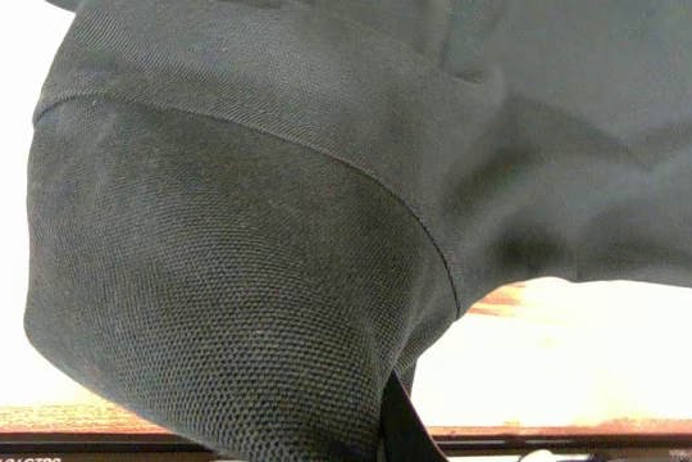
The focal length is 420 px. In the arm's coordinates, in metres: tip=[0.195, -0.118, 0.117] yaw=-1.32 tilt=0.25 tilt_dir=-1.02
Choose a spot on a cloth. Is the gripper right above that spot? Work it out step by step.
Cloth: pixel (263, 267)
Going straight down, the gripper lands at: (300, 202)
Gap right in the image ≈ -0.019 m
Gap up in the image ≈ 0.028 m (measured in the arm's xy plane; from this camera angle, the point appears below the landing spot)
Image right, in the arm's axes = (cos(yaw), sin(yaw)) = (cos(-1.32), sin(-1.32)) = (0.248, -0.969)
Image up, in the arm's axes = (-sin(yaw), cos(yaw)) = (0.969, 0.248)
Move = gap right × image right + gap up × image up = -0.019 × (0.248, -0.969) + 0.028 × (0.969, 0.248) = (0.022, 0.025) m
New position = tip + move = (0.195, -0.118) + (0.022, 0.025) = (0.217, -0.093) m
Length of the move = √(0.022² + 0.025²) = 0.033 m
Lined up (within 0.02 m)? 0.033 ≥ 0.02, so no
